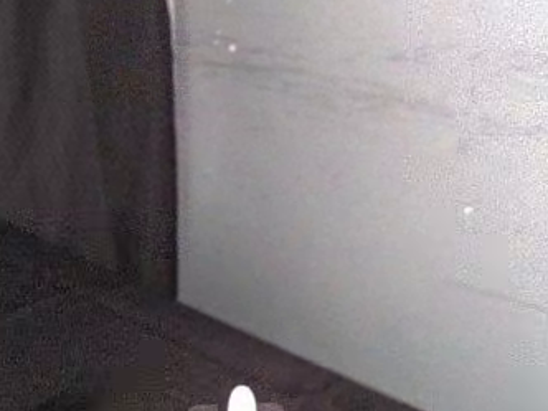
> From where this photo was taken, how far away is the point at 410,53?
72.5 centimetres.
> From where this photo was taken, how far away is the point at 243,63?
84.5 centimetres.
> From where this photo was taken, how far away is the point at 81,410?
45.6 centimetres.
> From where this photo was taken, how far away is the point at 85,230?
94.0 centimetres.
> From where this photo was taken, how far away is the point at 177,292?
104.4 centimetres.
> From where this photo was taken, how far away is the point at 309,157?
83.4 centimetres.
